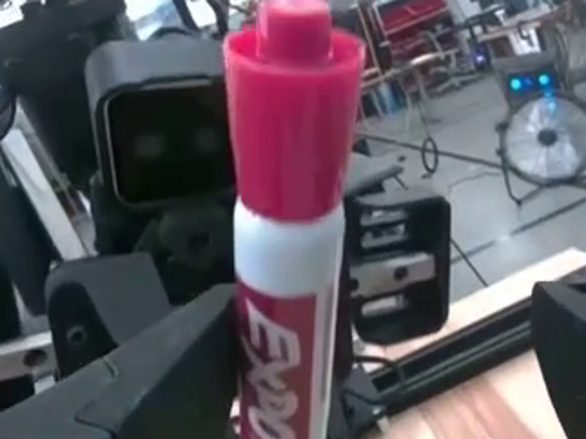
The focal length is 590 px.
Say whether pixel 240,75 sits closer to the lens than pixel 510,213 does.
yes
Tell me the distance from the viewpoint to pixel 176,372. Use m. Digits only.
0.076
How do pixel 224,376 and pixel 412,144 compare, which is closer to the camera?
pixel 224,376
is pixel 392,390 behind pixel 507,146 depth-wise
no
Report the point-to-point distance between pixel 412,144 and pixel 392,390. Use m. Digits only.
4.271
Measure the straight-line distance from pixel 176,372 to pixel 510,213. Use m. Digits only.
3.495
